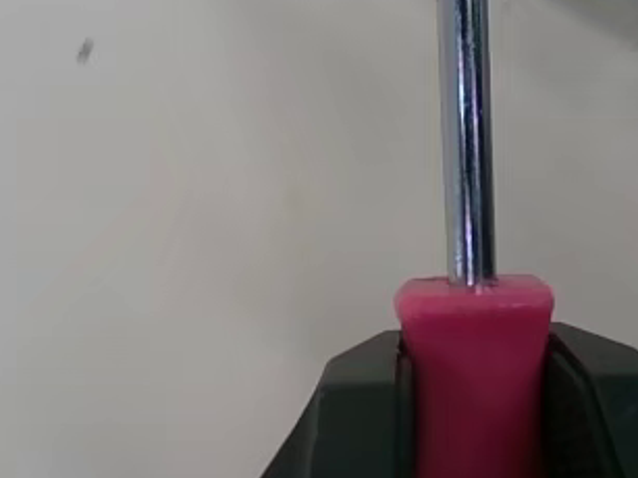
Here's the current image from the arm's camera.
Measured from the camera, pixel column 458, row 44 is 9 centimeters away.
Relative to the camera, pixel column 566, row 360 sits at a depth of 8 centimeters.
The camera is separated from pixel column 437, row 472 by 9 centimeters.
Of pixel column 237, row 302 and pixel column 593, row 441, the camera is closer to pixel column 593, row 441.
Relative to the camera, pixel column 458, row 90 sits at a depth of 9 centimeters.
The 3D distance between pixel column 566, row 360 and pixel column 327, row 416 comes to 3 centimeters.
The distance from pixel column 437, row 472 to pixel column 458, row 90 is 4 centimeters.
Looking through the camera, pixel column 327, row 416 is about 7 centimeters away.
